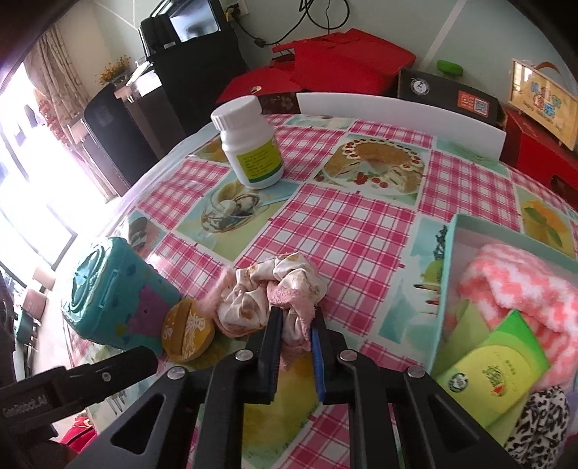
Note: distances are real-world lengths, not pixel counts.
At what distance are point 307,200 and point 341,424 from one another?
197mm

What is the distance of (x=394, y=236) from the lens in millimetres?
171

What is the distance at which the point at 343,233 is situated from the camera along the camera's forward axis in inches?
7.26

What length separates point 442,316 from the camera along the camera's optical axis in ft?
0.32

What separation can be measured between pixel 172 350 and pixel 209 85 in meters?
0.73

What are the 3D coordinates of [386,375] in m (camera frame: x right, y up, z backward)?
(0.035, -0.045, -0.069)

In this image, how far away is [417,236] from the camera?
16.5cm

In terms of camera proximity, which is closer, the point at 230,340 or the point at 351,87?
the point at 230,340

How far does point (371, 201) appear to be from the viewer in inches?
7.76

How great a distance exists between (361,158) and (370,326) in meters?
0.20

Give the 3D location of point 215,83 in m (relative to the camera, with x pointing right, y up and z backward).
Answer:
(-0.247, 0.546, -0.522)

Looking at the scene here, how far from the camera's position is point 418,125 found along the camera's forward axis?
0.28m

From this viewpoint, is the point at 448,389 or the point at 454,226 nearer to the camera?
the point at 448,389

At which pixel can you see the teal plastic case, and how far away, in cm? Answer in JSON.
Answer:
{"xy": [116, 289], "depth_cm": 10.9}

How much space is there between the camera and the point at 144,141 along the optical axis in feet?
1.75

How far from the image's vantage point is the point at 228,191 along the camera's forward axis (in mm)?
262

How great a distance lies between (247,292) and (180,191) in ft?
0.76

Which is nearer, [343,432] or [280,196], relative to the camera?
[343,432]
